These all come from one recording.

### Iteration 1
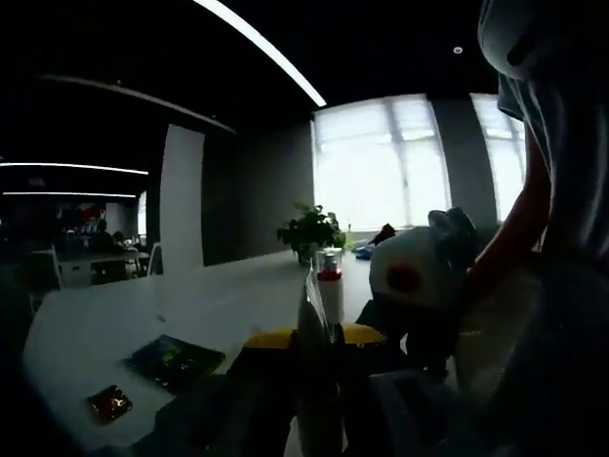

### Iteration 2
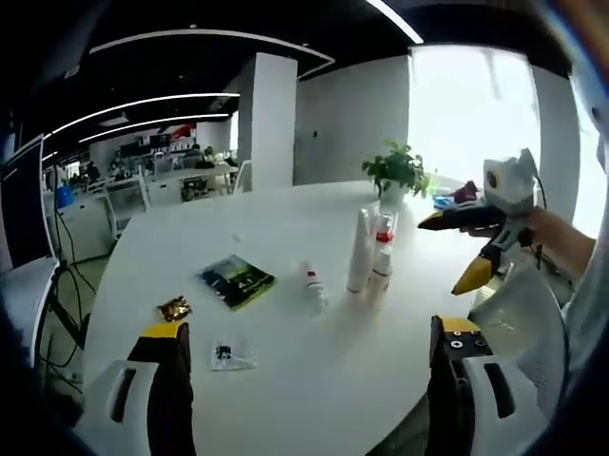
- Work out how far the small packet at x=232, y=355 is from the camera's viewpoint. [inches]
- 9.1 inches.
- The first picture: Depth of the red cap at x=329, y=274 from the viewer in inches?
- 12.8 inches.
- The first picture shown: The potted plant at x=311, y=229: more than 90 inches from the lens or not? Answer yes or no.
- No.
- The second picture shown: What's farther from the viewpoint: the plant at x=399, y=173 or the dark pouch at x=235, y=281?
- The plant.
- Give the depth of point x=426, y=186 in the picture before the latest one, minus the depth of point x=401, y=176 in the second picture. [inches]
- 47.7 inches.
